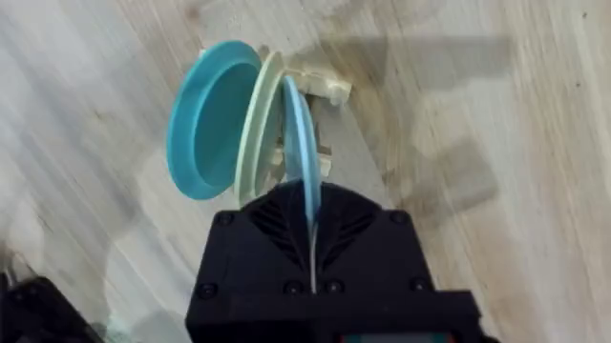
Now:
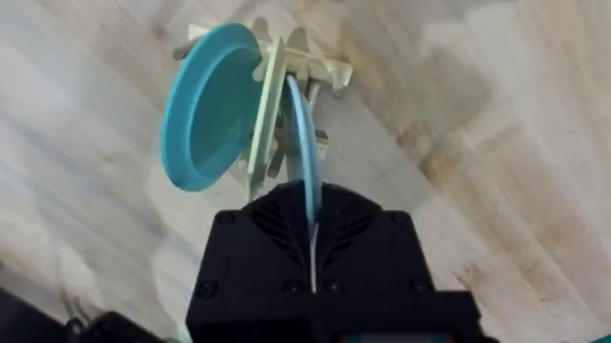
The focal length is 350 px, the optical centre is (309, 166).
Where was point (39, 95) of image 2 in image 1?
[54, 36]
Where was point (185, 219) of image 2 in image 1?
[155, 198]
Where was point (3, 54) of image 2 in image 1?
out of view
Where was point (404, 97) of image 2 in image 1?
[398, 137]
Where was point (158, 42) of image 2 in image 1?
[188, 20]
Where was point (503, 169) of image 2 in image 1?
[470, 230]
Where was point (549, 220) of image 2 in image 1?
[501, 292]
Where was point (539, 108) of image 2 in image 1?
[515, 181]
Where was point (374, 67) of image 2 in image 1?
[379, 102]
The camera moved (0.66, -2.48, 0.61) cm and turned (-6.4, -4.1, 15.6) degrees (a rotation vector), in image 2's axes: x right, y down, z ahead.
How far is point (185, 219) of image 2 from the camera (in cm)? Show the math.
Match in image 1: (155, 198)
Lens distortion: small
Corrected for the turn = (155, 198) rotated by (6.4, 4.1, -15.6) degrees = (194, 194)
Parallax in y = 194 - 219 = -25 px
Pixels from centre = 194 - 166 = 28 px
Depth = (focal length × move down - pixels from centre × move ahead) / parallax = (350 × (-2.48) - 28 × 0.61) / (-25) = (-868 - 17.08) / (-25) = -885.08 / (-25) = 35.4 cm
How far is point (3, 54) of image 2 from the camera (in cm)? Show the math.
Match in image 1: out of view, so can't triangulate
Estimated depth ≈ 28.3 cm
